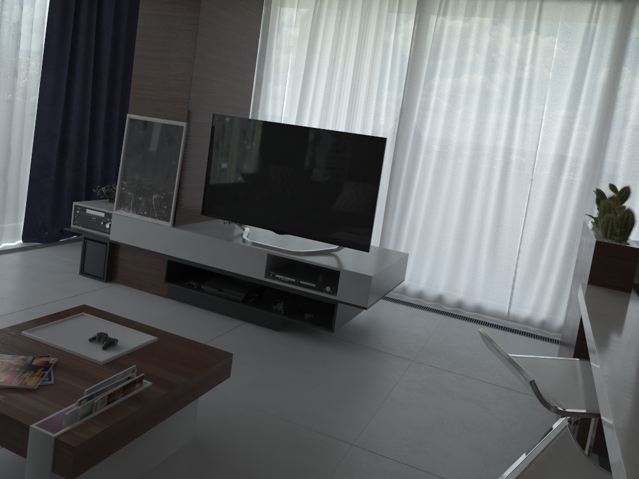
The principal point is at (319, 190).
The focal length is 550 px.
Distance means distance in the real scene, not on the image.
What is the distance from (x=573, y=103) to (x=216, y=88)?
258cm

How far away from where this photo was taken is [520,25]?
4.22 m

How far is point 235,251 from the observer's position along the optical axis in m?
3.48

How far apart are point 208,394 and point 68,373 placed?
32.5 inches

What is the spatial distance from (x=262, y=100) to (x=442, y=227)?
1979mm

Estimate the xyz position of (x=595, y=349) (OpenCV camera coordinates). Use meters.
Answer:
(0.80, 0.47, 1.61)

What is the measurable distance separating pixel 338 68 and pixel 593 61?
2009 mm

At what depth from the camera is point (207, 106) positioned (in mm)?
3828

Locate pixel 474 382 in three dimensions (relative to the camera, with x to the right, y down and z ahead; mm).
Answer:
(876, 1083, 3113)

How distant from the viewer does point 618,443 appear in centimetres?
106

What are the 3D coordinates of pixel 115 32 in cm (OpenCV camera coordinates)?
(-191, -148, 516)

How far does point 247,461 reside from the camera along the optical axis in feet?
6.85

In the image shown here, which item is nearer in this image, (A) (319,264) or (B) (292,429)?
(B) (292,429)

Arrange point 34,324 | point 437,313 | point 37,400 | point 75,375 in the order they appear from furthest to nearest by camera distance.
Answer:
1. point 437,313
2. point 34,324
3. point 75,375
4. point 37,400

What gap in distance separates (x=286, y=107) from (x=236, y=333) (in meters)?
2.36

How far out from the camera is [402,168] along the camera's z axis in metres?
4.63

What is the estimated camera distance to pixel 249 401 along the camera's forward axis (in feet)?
8.31

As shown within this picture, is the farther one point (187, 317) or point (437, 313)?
point (437, 313)

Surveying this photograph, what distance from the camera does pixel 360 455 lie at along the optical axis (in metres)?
2.23

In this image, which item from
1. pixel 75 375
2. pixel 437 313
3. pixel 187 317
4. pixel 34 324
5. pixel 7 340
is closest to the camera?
pixel 75 375

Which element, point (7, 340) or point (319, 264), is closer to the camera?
point (7, 340)

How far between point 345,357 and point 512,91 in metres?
2.43

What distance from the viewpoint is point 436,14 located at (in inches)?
176
